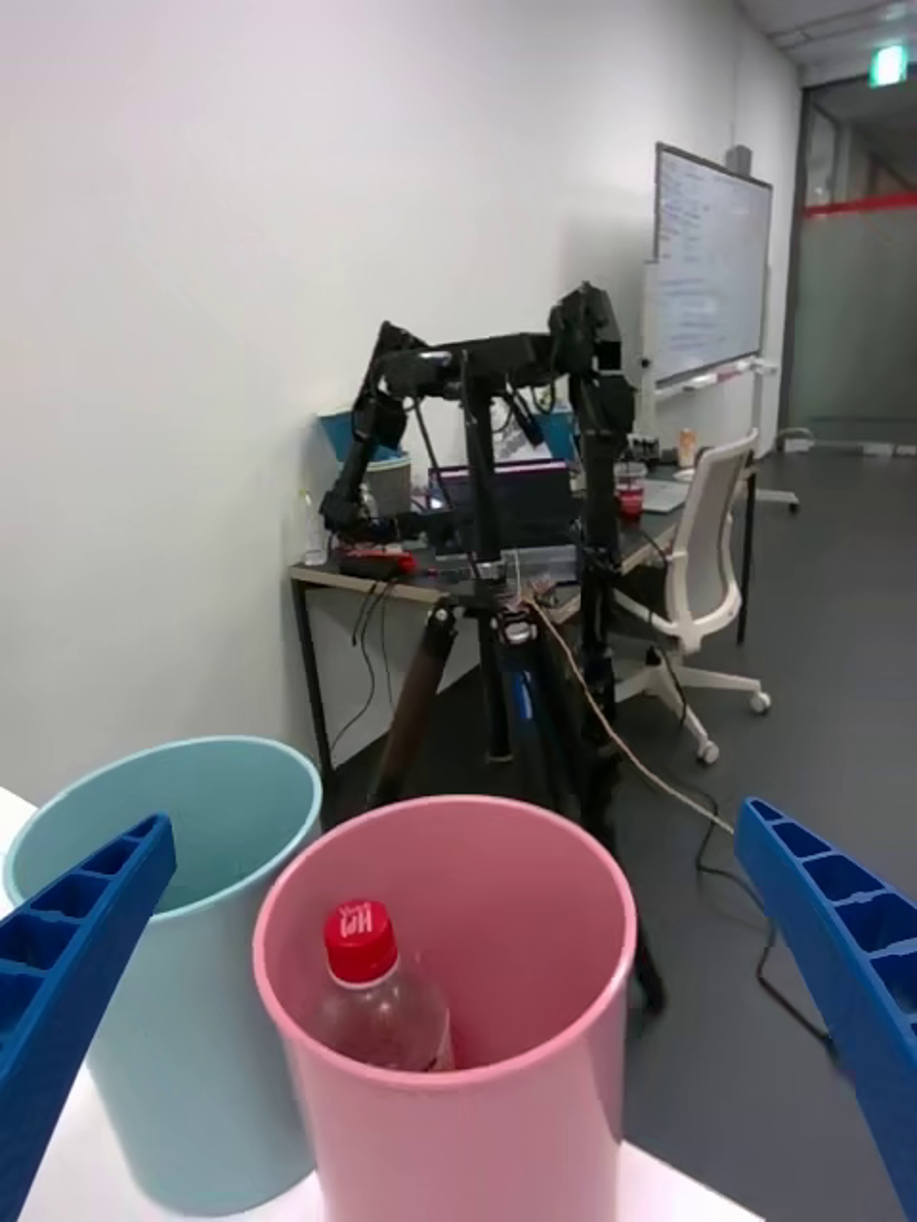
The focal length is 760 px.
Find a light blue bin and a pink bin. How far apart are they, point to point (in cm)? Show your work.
Light blue bin: at (186, 1062), depth ≈ 37.6 cm
Pink bin: at (533, 944), depth ≈ 40.1 cm
Gap in the image plane ≈ 18.5 cm
Depth gap = 40.1 − 37.6 = 2.5 cm
Straight-line distance = √(gap in the image plane² + depth gap²) = √(18.5² + 2.5²) = 18.7 cm
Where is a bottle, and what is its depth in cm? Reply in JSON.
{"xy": [371, 1003], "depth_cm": 32.9}
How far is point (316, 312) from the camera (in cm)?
194.3
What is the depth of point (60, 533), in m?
1.488
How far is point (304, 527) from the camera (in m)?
2.023
